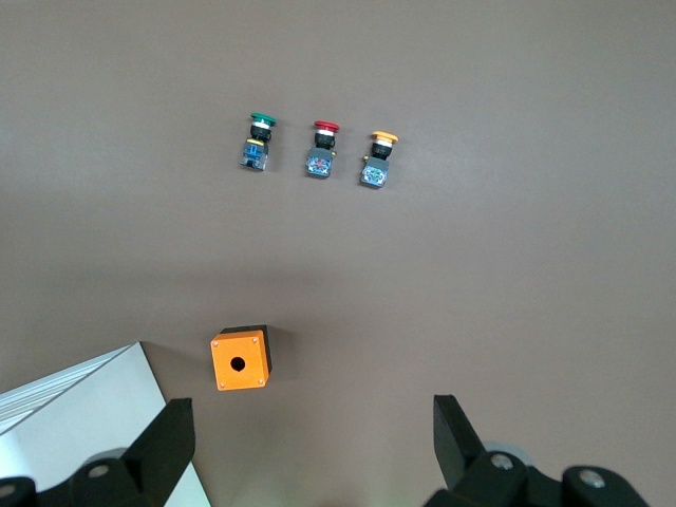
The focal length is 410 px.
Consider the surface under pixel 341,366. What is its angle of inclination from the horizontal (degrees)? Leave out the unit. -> 0
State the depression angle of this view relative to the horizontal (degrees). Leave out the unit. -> 83
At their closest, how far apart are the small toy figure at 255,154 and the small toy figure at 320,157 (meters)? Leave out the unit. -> 0.058
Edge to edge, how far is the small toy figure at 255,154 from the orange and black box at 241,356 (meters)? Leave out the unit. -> 0.241
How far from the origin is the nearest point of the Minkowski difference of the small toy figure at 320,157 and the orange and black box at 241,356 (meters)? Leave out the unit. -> 0.244
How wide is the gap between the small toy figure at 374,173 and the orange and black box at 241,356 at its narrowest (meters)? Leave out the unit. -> 0.265
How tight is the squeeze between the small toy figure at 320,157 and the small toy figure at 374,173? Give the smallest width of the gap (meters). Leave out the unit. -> 0.044
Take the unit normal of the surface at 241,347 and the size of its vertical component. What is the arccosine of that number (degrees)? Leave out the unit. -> 1
